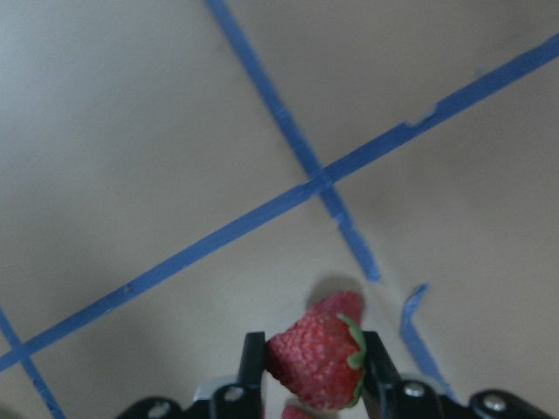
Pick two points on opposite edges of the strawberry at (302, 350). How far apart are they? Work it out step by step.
Actual size ≈ 3.4 cm
Edge pixels: (266, 350), (364, 350)
Size in the image = 364 − 266 = 98 px
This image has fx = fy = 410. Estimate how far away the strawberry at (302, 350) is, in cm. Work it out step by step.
Distance from the camera = focal length × actual size ÷ size in the image = 410 × 3.4 ÷ 98 = 14.2 cm
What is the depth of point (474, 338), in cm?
21.7
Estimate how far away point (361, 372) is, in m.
0.14
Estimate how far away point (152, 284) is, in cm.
24.9
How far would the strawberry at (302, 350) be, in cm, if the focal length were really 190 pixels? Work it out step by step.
Distance from the camera = focal length × actual size ÷ size in the image = 190 × 3.4 ÷ 98 = 6.6 cm
